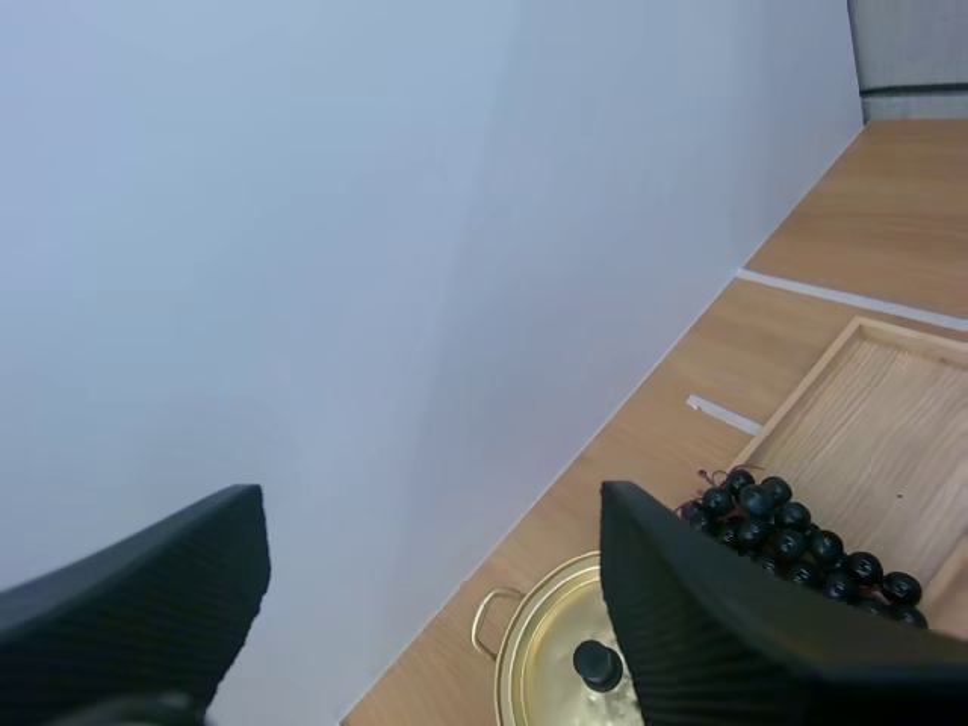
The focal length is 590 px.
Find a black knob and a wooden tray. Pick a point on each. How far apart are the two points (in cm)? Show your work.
Black knob: pixel (596, 661), depth ~ 32.9 cm
Wooden tray: pixel (868, 437), depth ~ 41.4 cm
Gap across the image ~ 23.8 cm
Depth gap = 41.4 - 32.9 = 8.5 cm
Distance = sqrt(gap across the image**2 + depth gap**2) = sqrt(23.8**2 + 8.5**2) = 25.3 cm
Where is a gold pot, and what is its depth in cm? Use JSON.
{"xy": [539, 687], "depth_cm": 36.0}
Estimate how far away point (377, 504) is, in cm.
46.6
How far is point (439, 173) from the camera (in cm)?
37.5
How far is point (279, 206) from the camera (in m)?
0.322
